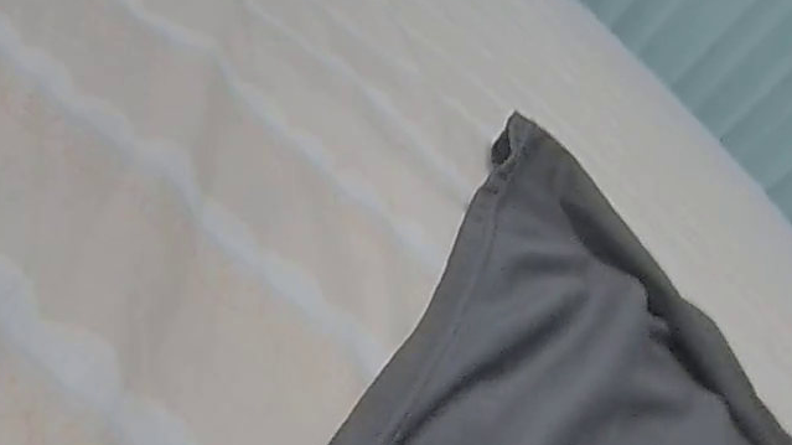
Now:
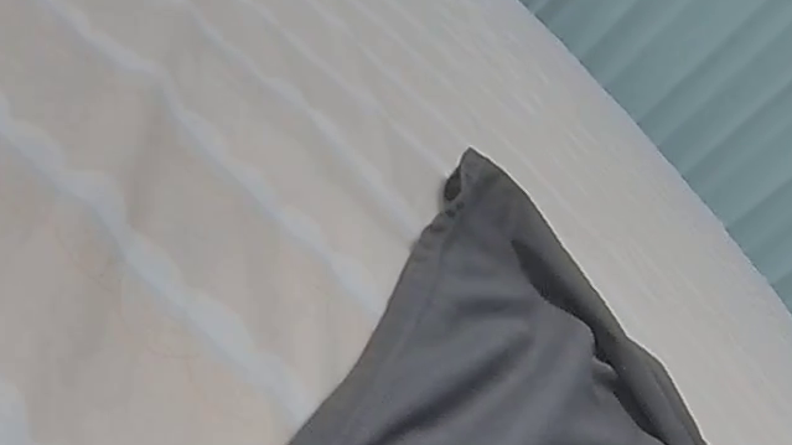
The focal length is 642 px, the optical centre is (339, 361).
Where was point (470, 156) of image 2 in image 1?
[516, 120]
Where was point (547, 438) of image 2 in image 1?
[610, 388]
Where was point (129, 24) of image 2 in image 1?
[179, 3]
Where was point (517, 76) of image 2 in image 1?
[550, 45]
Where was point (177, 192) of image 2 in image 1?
[242, 159]
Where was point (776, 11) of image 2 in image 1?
out of view
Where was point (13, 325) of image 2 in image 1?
[98, 284]
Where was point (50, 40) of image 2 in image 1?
[106, 19]
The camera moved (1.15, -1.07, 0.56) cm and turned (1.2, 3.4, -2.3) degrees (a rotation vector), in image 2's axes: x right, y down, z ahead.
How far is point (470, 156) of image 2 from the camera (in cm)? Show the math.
Same point in image 1: (516, 120)
Lens distortion: too large to triangulate
Estimated depth ≈ 34.1 cm
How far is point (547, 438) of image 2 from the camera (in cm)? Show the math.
Same point in image 1: (610, 388)
Lens distortion: too large to triangulate
Estimated depth ≈ 26.7 cm
